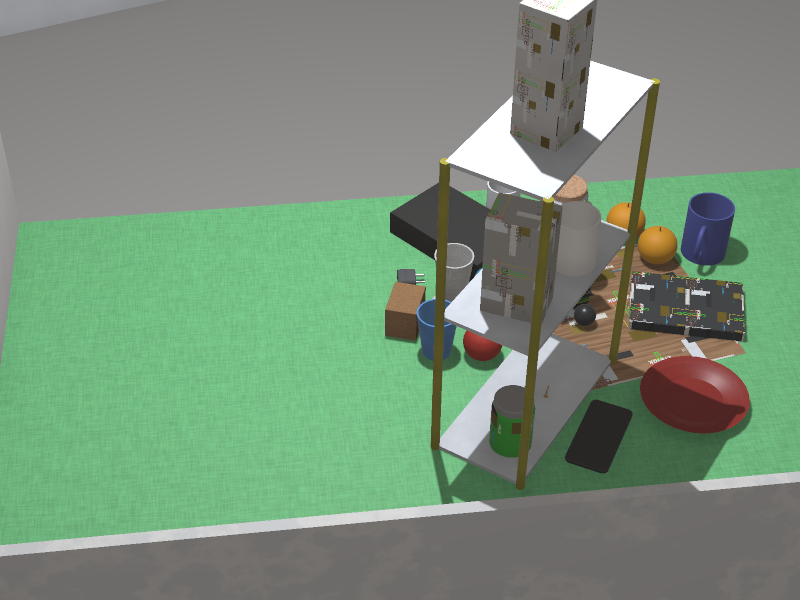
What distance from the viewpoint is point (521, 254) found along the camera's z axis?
1972 mm

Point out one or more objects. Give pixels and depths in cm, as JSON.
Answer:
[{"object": "mug", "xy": [578, 238], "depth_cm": 208.1}, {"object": "jar", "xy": [508, 421], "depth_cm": 216.7}]

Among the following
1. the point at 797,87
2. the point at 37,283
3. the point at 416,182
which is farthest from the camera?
the point at 797,87

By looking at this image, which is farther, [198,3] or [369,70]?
[198,3]

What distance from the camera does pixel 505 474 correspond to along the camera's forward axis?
2.201m

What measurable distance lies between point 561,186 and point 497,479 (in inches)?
22.52

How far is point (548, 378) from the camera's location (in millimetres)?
2364

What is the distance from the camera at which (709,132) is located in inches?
168.44

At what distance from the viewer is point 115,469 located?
87.10 inches

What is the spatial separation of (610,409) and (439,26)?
269.1cm

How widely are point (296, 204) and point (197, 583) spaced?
931 millimetres

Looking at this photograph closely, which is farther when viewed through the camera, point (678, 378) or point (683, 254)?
point (683, 254)

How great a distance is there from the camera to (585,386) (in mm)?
2350

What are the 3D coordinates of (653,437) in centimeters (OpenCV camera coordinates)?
(41.7, 22.6, 227.3)

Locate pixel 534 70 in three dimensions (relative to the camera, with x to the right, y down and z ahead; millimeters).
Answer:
(179, -305, 1834)

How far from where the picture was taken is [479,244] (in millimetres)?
2566

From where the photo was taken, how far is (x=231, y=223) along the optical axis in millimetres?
2689

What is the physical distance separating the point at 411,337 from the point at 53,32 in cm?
273.7
